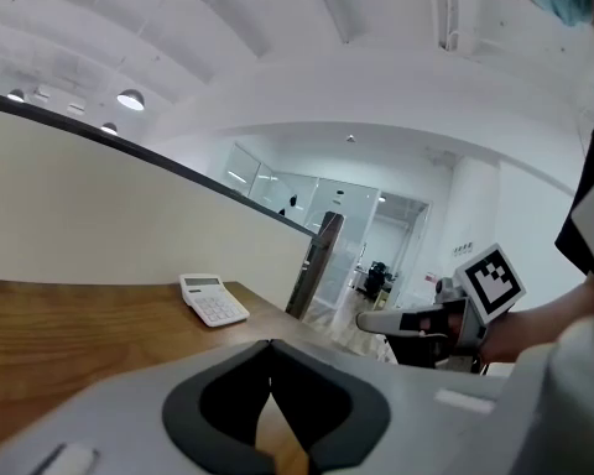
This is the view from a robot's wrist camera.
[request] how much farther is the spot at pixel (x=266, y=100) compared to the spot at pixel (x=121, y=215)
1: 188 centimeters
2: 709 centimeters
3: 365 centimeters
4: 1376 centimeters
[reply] 1
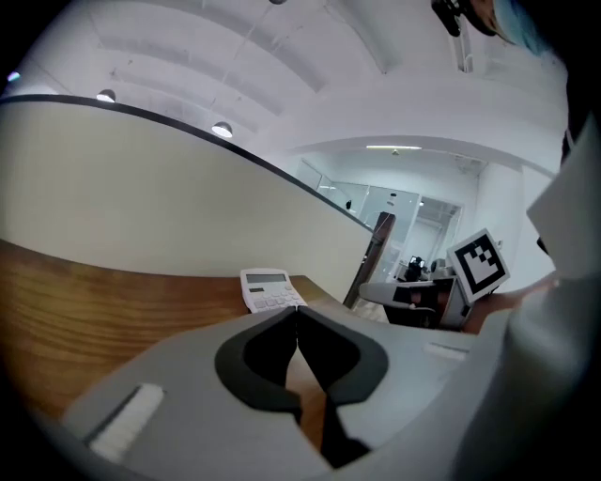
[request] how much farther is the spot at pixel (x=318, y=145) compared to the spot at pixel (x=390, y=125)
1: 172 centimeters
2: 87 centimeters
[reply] 2
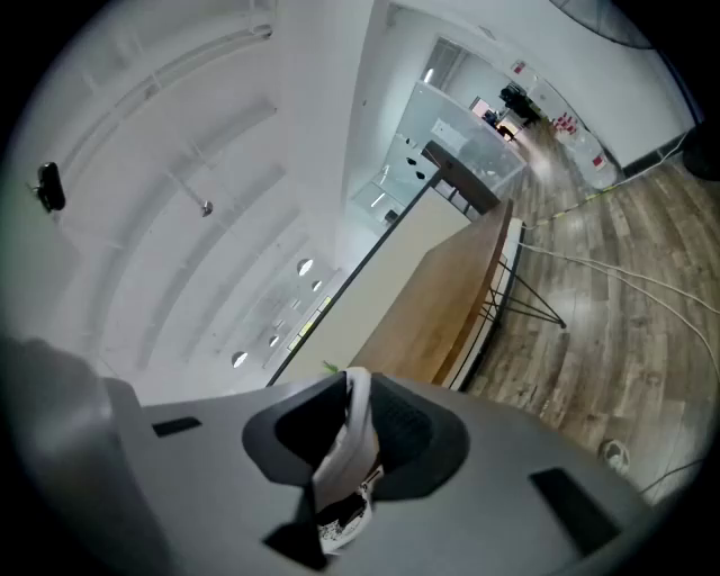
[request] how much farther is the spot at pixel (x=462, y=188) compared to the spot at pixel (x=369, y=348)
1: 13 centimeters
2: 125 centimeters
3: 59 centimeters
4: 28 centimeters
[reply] 3
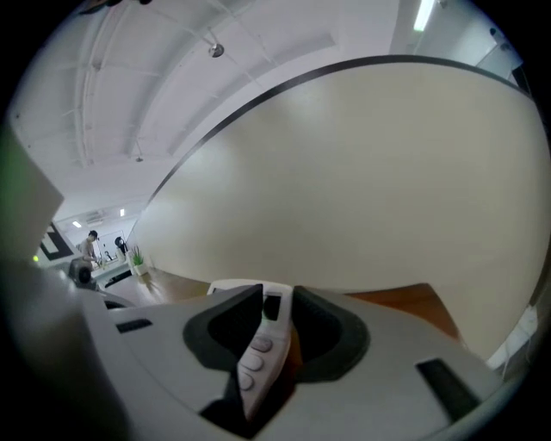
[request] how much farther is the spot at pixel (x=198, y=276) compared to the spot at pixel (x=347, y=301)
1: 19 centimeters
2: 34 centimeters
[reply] 1
